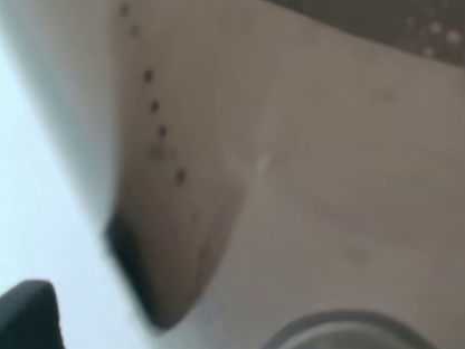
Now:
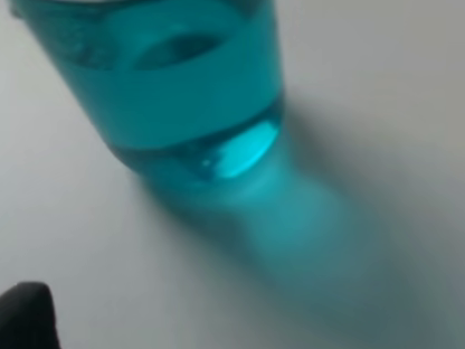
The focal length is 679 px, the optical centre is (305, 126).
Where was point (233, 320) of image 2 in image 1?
out of view
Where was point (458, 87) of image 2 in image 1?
out of view
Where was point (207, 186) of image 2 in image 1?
out of view
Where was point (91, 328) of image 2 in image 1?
out of view
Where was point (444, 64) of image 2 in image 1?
out of view
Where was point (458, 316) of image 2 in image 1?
out of view
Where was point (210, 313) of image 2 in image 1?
out of view
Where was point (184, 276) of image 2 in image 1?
out of view
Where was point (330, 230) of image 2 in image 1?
out of view
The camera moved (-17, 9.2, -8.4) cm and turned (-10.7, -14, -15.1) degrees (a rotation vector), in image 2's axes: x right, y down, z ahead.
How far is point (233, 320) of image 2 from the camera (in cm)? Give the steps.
Match in image 1: out of view, so can't triangulate
Estimated depth ≈ 20.4 cm
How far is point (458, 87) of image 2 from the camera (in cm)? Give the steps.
Match in image 1: out of view, so can't triangulate
Estimated depth ≈ 24.5 cm
